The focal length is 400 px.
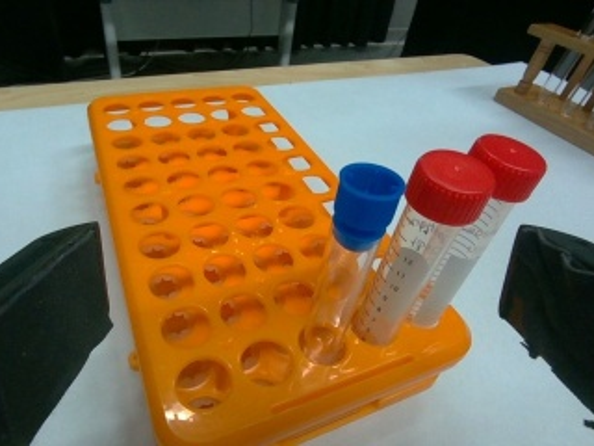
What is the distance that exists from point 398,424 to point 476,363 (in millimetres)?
59

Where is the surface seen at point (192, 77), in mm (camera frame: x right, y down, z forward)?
(-126, -175, 473)

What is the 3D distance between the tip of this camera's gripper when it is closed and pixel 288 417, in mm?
57

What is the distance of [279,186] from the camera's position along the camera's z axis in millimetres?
222

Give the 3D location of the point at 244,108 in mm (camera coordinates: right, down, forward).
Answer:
(-38, -81, 284)

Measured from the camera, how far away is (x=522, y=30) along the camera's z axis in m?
1.16

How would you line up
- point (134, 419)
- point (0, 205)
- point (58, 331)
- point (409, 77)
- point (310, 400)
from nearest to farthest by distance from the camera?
1. point (58, 331)
2. point (310, 400)
3. point (134, 419)
4. point (0, 205)
5. point (409, 77)

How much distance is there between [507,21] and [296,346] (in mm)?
1352

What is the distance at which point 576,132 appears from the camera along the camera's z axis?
431 mm

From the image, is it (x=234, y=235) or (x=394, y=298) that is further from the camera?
(x=234, y=235)

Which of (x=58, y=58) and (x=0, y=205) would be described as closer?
(x=0, y=205)

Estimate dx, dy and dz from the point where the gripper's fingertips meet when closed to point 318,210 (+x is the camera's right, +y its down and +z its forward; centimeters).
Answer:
(0.9, -1.3, 9.5)

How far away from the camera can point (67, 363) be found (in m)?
0.07

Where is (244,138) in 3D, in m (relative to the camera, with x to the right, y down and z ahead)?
(-0.034, -0.053, 0.251)

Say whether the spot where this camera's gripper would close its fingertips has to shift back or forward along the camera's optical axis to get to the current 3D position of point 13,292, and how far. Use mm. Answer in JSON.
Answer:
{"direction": "back", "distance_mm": 56}

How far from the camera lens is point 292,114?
39.3 cm

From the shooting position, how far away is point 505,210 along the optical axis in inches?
4.95

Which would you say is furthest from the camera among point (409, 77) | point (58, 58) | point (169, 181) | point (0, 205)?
point (58, 58)

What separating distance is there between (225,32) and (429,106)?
149.7 centimetres

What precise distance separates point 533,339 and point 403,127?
350 mm

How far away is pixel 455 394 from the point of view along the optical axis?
0.644ft

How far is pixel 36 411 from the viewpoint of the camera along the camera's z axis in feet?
0.20

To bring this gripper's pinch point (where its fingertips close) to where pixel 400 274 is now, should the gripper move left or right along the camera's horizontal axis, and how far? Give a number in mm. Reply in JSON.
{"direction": "right", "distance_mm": 31}

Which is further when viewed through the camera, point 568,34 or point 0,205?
point 568,34

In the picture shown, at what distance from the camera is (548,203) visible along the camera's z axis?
340mm

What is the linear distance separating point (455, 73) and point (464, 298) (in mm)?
415

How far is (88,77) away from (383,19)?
1.80m
